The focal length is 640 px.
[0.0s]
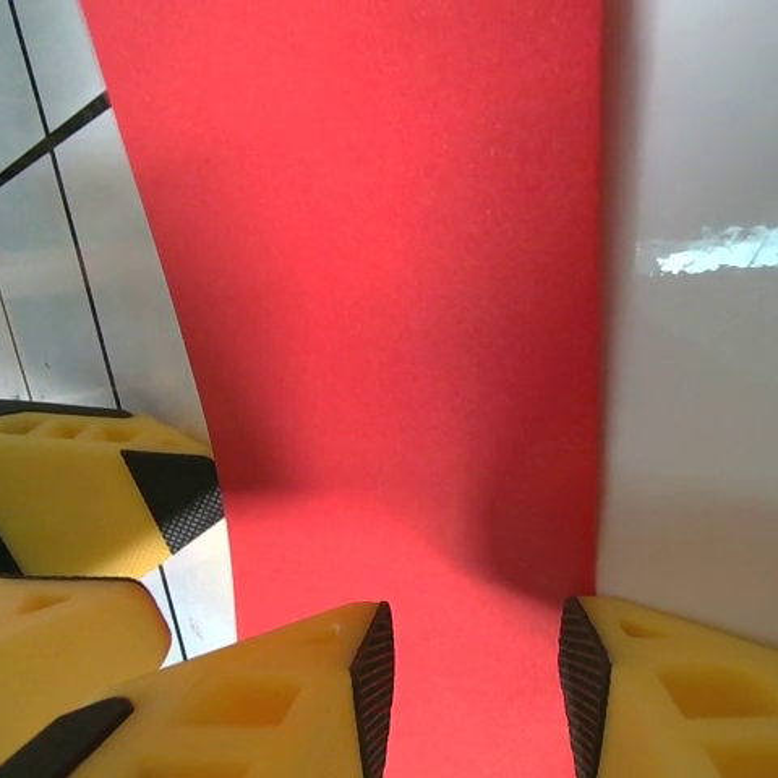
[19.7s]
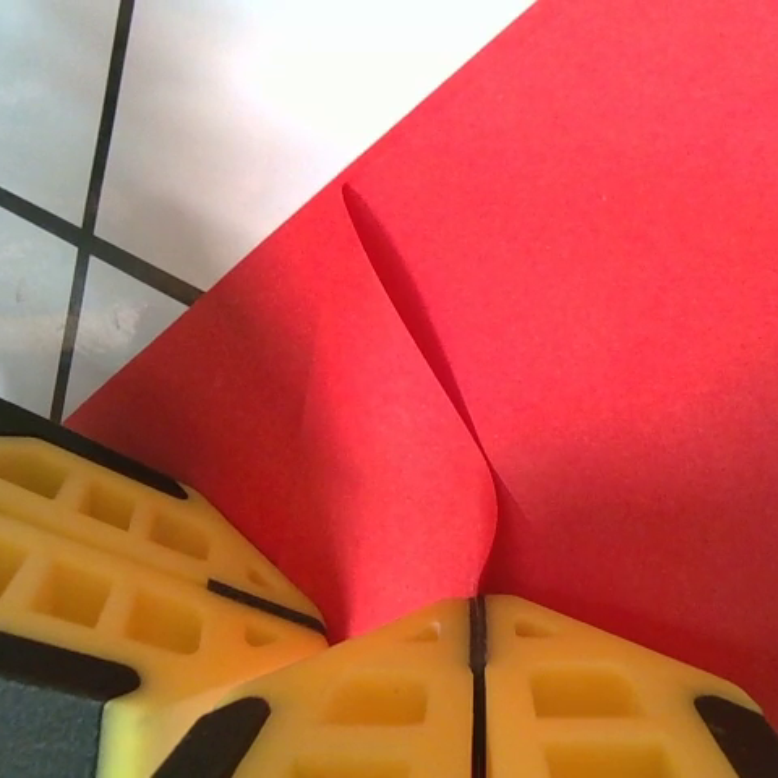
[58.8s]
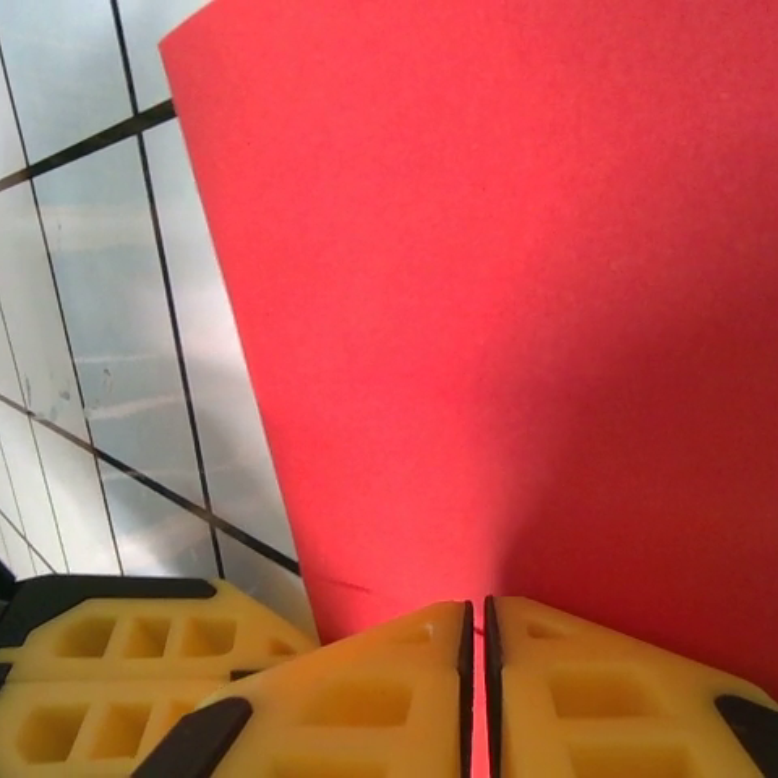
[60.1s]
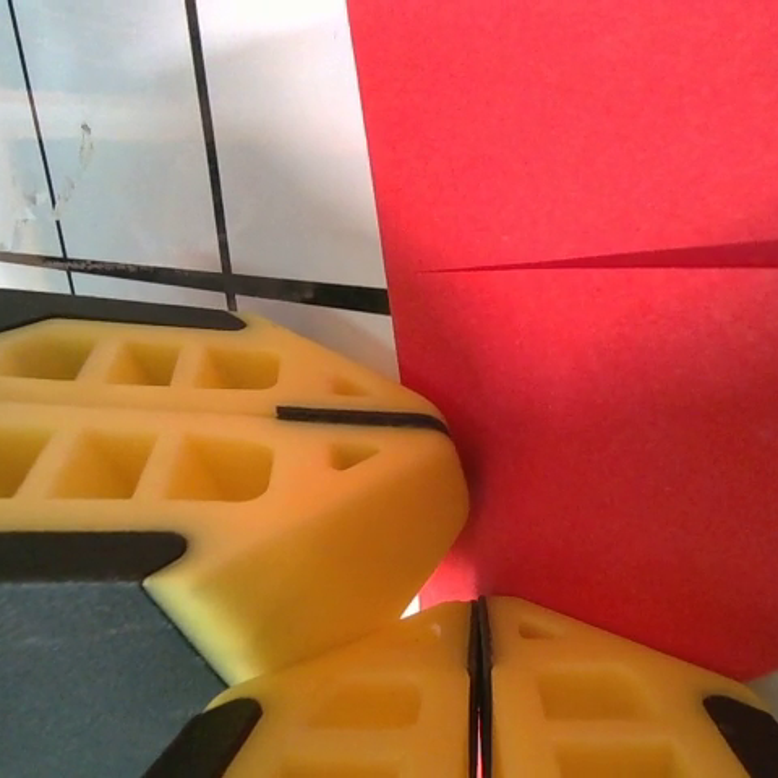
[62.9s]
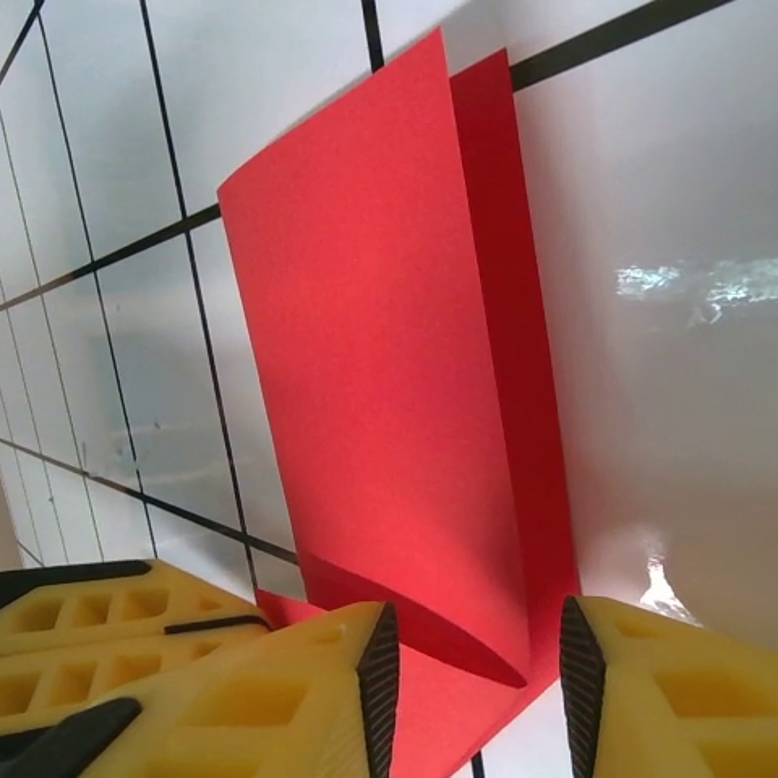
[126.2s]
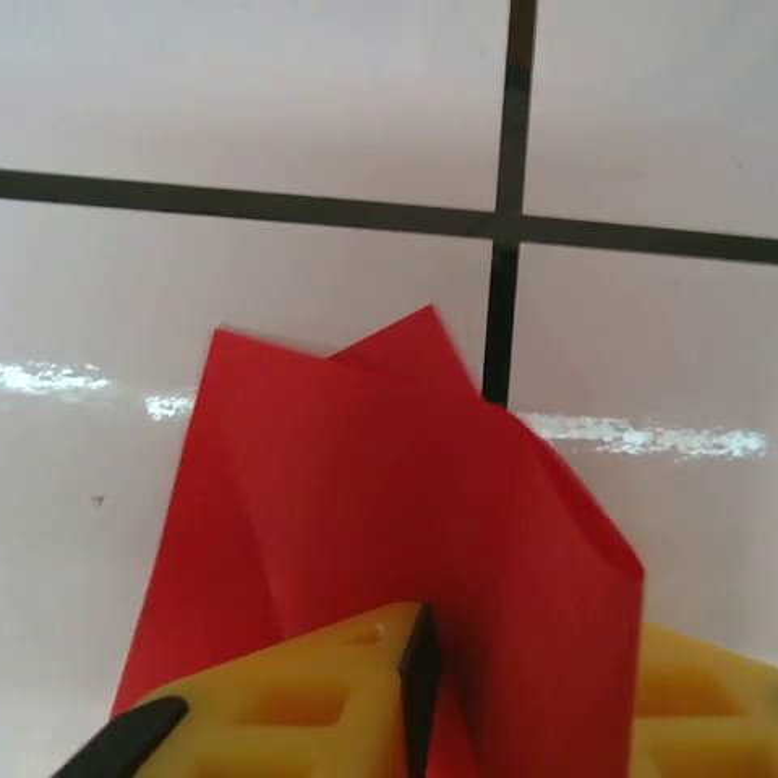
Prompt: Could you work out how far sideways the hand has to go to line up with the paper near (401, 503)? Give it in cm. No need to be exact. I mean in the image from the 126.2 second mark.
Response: 1cm left

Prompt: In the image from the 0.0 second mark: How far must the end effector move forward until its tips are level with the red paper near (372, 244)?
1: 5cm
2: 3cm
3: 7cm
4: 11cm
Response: 2: 3cm

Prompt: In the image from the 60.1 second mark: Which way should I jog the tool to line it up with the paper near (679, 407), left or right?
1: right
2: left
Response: 1: right

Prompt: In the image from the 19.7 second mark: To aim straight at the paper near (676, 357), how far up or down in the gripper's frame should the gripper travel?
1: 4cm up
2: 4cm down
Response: 1: 4cm up

